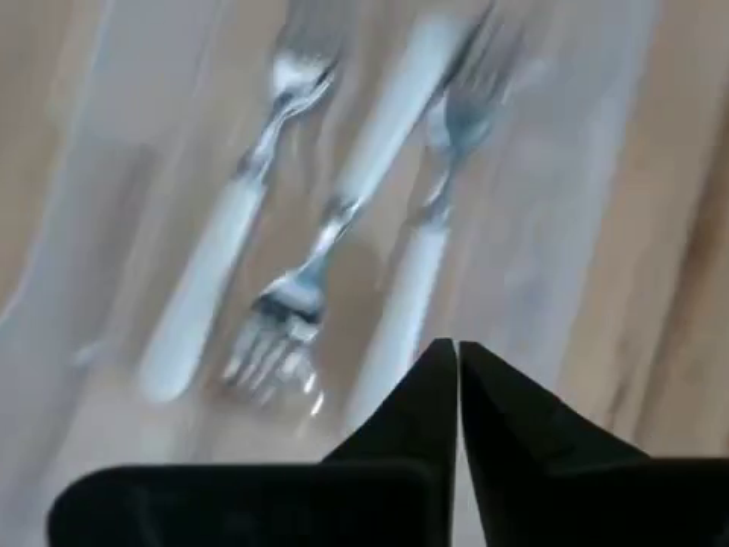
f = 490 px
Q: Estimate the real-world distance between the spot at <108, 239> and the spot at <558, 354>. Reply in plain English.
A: I'd say 7.1 in.
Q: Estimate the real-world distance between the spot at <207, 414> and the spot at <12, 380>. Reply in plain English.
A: I'd say 2.7 in.
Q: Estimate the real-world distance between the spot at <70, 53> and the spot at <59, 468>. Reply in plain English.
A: I'd say 6.0 in.
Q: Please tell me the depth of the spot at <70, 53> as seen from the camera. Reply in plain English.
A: Around 7.4 in.
